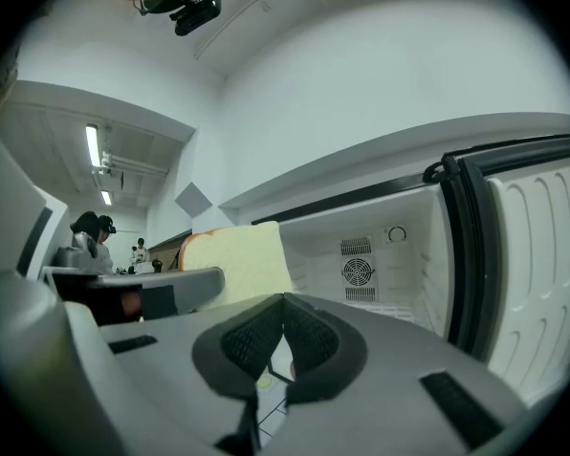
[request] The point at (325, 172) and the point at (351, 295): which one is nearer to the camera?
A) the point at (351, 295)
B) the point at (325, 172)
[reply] A
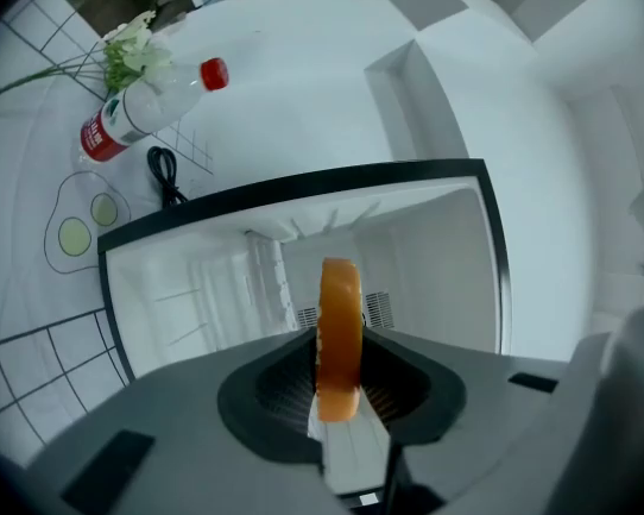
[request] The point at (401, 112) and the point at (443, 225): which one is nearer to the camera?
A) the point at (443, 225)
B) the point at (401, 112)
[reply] A
